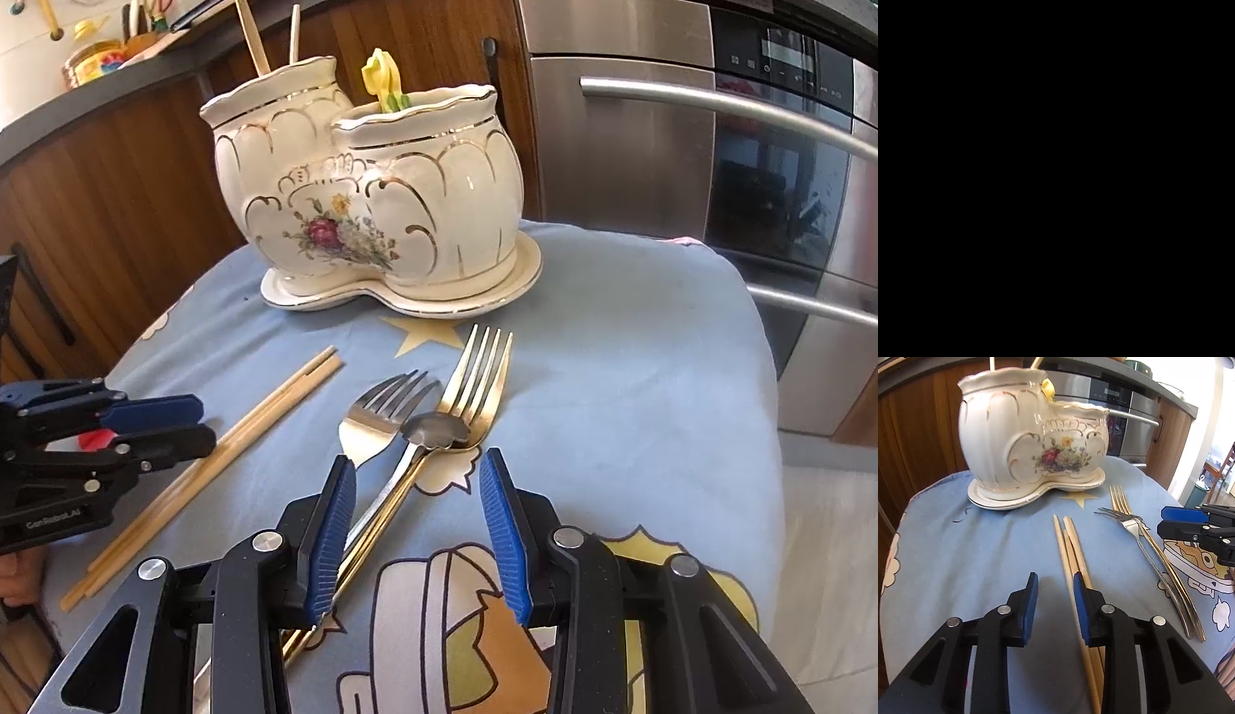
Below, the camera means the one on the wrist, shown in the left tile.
From where the picture was taken, the spot at column 229, row 274 is about 0.31 metres away.
In the depth comparison of the silver fork located at column 381, row 412 and the spot at column 508, row 567, the closer one is the spot at column 508, row 567.
The camera sees the spot at column 140, row 210 at a depth of 0.40 metres.
